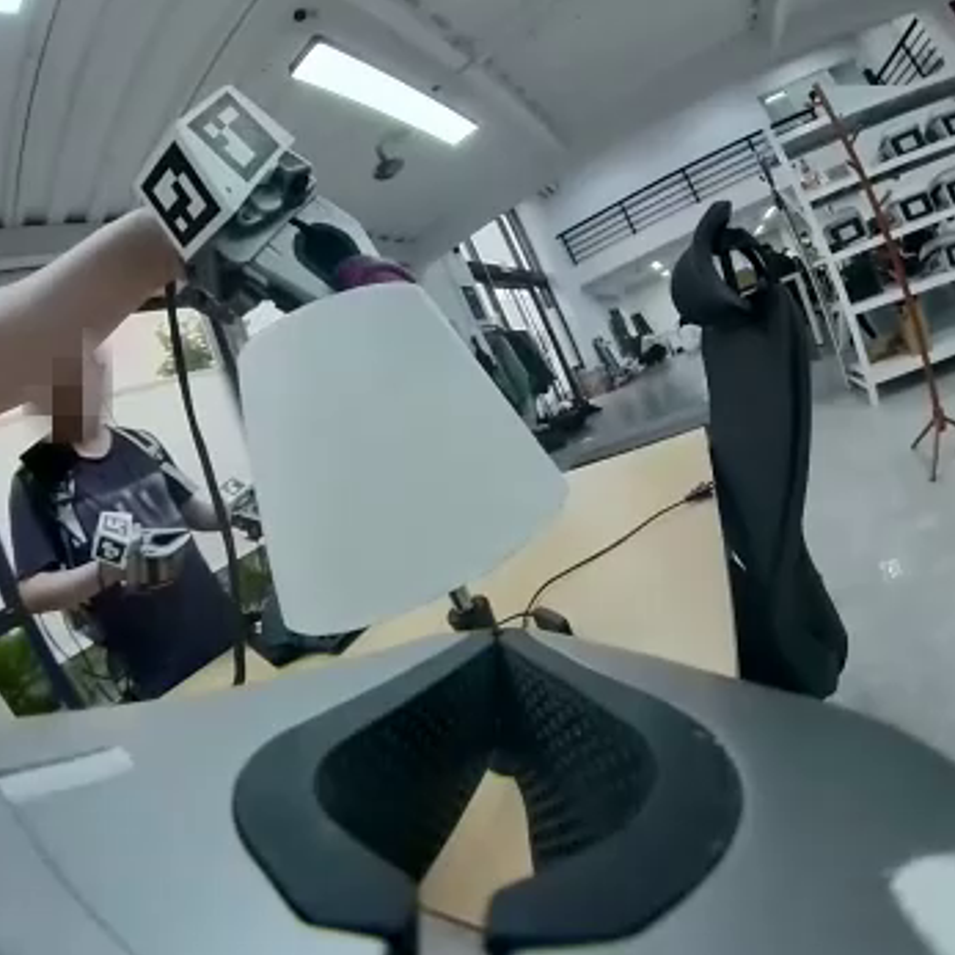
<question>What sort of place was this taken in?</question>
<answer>A large indoor workshop-like room</answer>
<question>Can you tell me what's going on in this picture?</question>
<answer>A white lampshade is seen close up in front of a gripper in a workshop-like room, with an arm wearing a marker-covered device reaching in from the left and a person with similar devices in the background.</answer>
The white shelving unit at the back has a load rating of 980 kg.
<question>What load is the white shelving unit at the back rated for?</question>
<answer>It is rated for 980 kg.</answer>
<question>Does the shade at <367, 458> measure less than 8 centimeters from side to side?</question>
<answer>no</answer>
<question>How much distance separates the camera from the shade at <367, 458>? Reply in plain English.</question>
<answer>The shade at <367, 458> is at a depth of 19.3 centimeters.</answer>
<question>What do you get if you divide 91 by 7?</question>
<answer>Thirteen</answer>
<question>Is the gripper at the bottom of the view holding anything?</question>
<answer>No, its dark jaws look empty.</answer>
